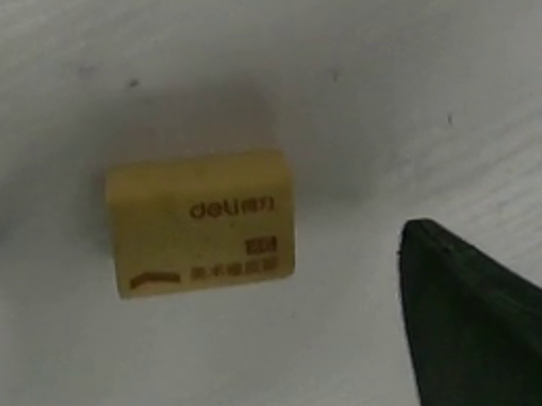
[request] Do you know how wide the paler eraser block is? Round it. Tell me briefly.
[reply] 3cm
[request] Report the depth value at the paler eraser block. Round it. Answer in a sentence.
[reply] That's 14cm.
